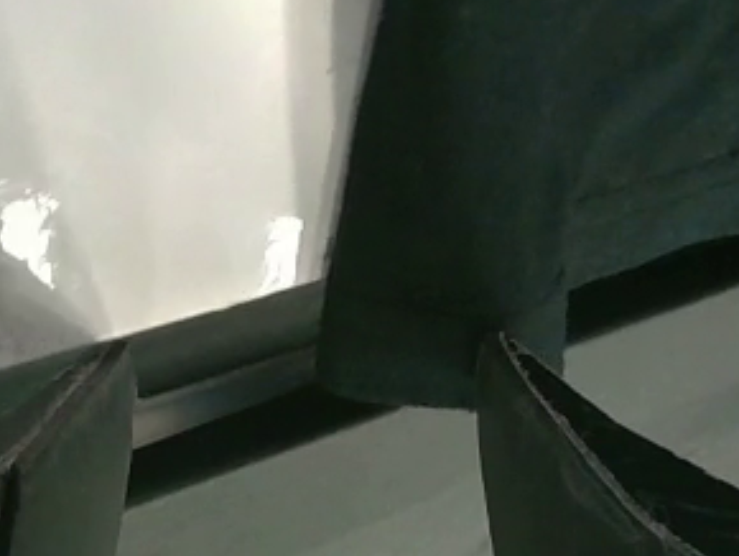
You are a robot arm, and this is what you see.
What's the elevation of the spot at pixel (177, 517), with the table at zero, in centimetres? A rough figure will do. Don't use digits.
Zero centimetres.
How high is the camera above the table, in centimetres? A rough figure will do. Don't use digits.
Nine centimetres.
